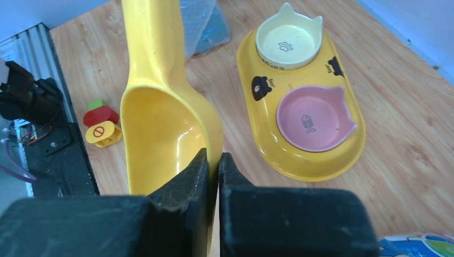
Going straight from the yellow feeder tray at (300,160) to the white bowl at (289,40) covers 0.259 metres.
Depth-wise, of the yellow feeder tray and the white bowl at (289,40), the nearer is the yellow feeder tray.
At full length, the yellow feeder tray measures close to 0.343 metres.
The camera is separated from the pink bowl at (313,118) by 0.436 metres.
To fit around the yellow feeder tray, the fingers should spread 0.201 metres.
